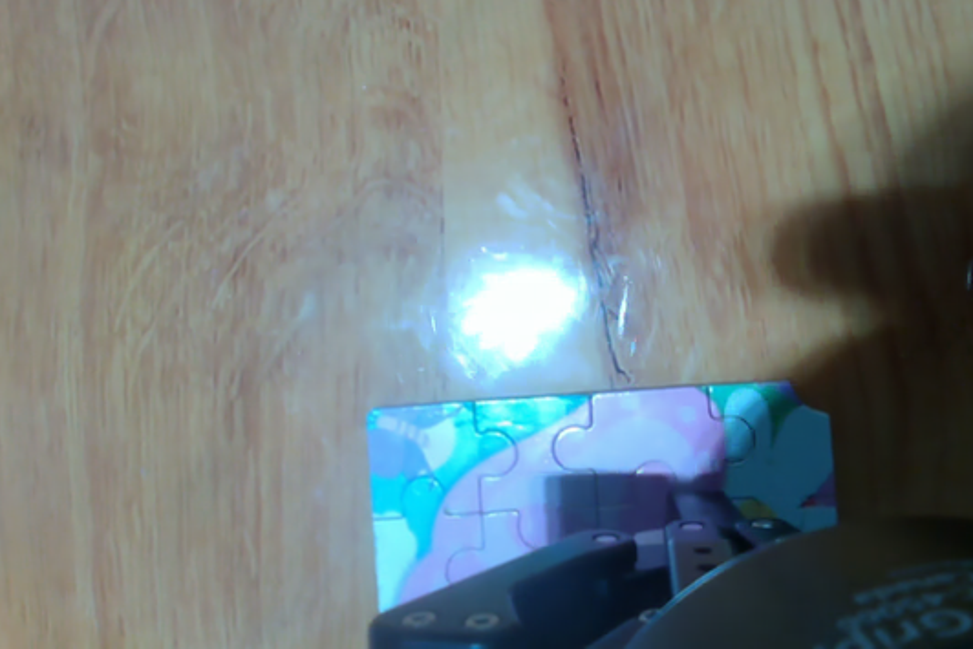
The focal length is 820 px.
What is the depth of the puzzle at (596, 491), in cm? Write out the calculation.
True span ~ 12.1 cm
Opposite edges: (373, 509), (832, 473)
Apparent span = sqrt((832 - 373)**2 + (509 - 473)**2) = 460 px
Depth = focal length * true span / apparent span = 820 * 12.1 / 460 = 21.6 cm
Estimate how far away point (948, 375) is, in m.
0.21
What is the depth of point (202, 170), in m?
0.23
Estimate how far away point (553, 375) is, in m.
0.22
